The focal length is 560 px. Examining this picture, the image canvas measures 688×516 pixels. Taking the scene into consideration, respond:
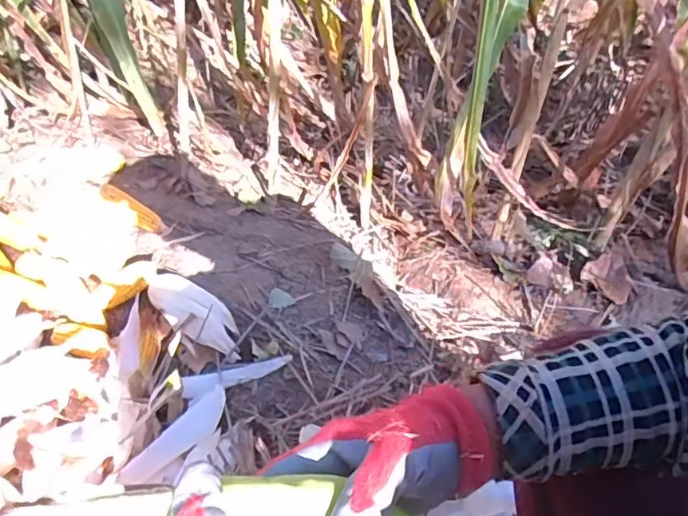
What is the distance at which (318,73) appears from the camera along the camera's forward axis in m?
1.896

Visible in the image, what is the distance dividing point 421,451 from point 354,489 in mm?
48

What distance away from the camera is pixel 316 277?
107.2 cm

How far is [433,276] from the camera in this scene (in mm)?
1085

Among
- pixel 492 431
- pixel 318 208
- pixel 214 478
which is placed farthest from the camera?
pixel 318 208

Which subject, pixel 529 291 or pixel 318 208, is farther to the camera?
pixel 318 208

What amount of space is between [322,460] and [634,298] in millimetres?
883

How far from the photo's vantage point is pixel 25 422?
0.812 meters

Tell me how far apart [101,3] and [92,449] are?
0.999 meters

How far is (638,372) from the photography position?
0.374 metres

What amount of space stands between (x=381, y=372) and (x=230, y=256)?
378mm

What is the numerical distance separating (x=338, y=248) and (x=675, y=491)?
76.6 cm

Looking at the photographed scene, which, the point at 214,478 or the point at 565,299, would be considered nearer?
the point at 214,478

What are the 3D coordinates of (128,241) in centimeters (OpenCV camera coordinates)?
(-42.5, -3.2, 110.9)

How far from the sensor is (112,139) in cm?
150.9

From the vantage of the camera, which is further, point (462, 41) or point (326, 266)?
point (462, 41)

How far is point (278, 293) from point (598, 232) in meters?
0.618

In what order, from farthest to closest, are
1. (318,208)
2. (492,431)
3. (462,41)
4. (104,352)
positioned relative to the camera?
(462,41) > (318,208) > (104,352) > (492,431)

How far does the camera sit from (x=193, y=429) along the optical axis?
30.79 inches

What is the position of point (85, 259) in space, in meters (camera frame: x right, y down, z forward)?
(-0.491, 0.004, 1.062)

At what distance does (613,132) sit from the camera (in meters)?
1.003

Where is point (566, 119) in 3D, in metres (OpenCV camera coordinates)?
(0.622, -0.388, 1.569)

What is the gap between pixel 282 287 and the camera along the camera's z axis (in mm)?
1034
